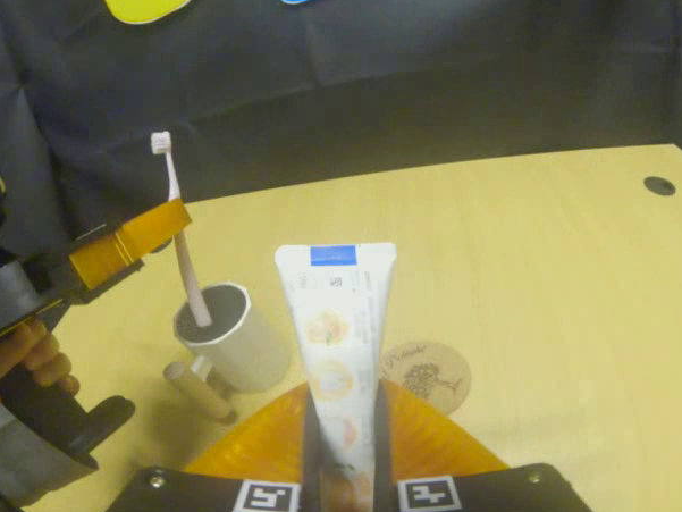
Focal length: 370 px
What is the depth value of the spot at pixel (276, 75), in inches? Close to 22.7in.
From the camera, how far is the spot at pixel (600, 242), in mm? 366mm from the camera.
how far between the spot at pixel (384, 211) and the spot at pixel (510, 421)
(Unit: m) Around 0.389m, point to point.
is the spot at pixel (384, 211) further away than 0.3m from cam Yes.
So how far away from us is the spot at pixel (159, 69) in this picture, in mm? Approximately 596mm.
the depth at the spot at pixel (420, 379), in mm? Close to 322mm.
